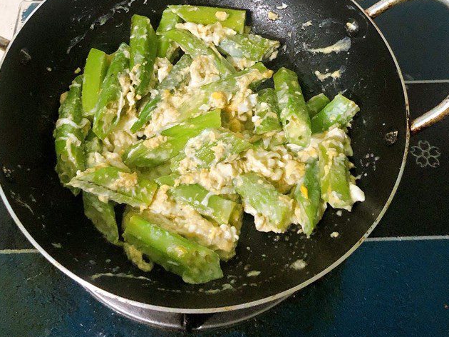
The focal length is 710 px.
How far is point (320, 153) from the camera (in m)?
0.484
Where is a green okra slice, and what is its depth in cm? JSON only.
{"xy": [70, 134], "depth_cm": 49.4}
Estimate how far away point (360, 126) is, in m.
0.497
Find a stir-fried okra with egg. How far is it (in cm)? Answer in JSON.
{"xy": [199, 142], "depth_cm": 48.5}
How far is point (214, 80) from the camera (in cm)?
52.3
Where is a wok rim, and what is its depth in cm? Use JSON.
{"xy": [229, 307], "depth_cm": 40.4}
